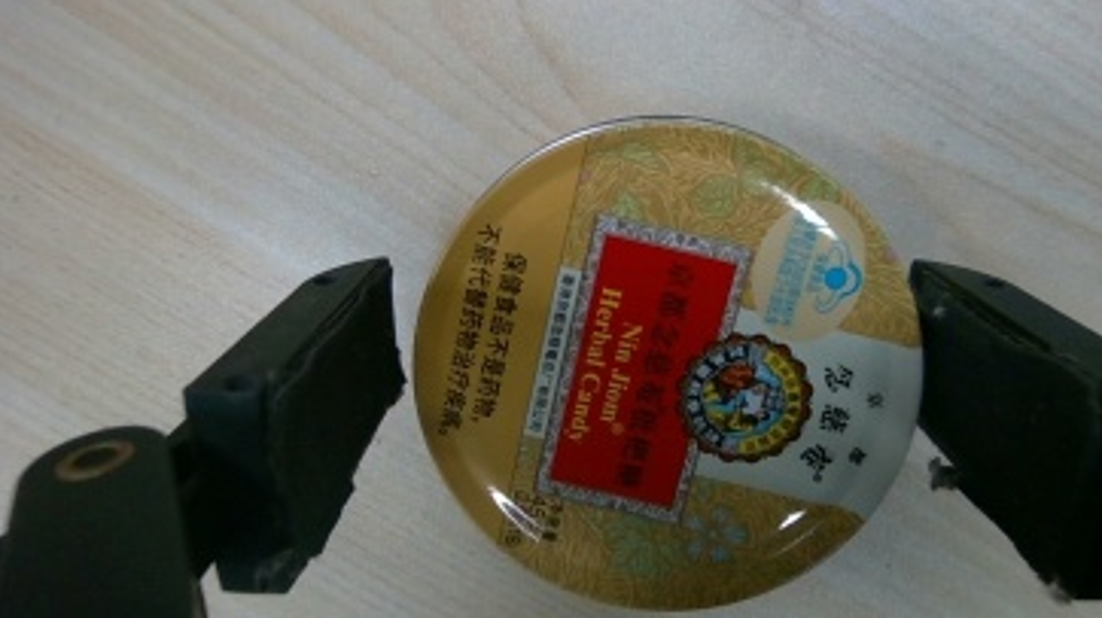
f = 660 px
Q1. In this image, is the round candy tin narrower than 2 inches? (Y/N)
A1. N

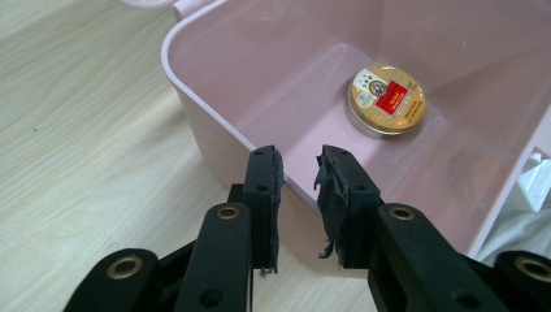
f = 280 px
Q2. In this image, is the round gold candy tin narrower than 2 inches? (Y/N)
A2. N

